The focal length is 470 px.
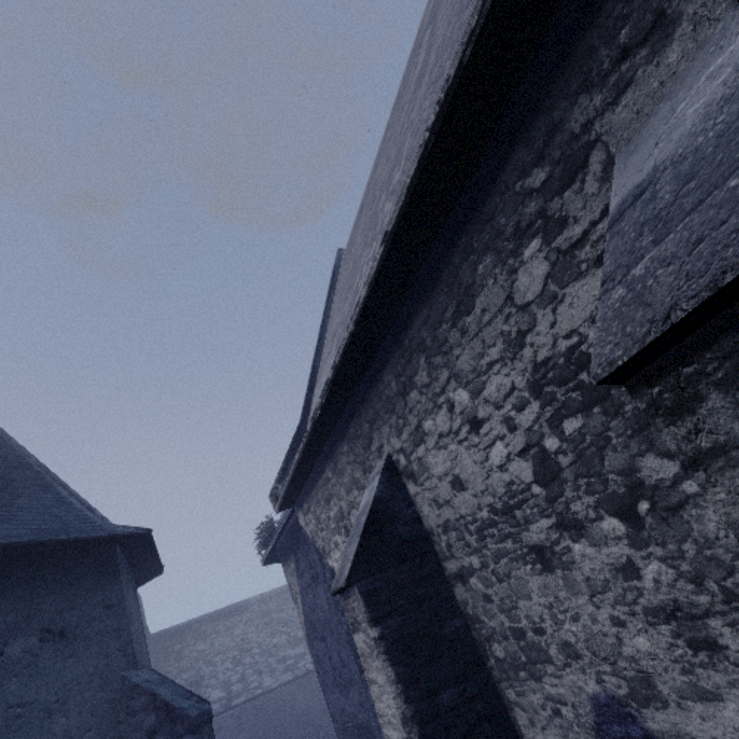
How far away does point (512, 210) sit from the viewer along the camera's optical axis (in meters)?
3.35

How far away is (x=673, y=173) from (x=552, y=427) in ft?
6.08

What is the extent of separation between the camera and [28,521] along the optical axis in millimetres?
7519

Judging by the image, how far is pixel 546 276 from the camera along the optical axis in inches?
126

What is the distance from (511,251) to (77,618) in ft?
27.7

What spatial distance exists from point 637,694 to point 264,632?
115 feet

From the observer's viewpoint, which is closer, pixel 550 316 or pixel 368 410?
pixel 550 316

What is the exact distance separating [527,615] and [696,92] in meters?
3.61

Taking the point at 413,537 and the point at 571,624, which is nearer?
the point at 571,624

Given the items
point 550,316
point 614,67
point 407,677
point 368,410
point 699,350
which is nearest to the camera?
point 699,350

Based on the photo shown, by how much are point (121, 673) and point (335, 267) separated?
419 inches

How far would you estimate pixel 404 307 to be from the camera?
468 centimetres

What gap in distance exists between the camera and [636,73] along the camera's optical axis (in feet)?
8.37

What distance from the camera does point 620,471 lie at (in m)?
2.95

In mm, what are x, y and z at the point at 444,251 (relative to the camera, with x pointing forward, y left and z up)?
(4028, -597, 952)

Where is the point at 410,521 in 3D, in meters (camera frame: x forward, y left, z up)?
(5.06, -0.43, -1.66)

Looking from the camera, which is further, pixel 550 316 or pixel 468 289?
pixel 468 289

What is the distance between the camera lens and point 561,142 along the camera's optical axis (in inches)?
117

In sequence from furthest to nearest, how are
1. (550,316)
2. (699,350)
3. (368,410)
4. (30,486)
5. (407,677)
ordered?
(30,486) → (368,410) → (407,677) → (550,316) → (699,350)

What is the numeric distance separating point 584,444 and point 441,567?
2.46m

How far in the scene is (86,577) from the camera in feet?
24.9

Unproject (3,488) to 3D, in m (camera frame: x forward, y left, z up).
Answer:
(8.03, 6.78, -2.22)

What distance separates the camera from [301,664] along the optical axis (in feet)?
96.6
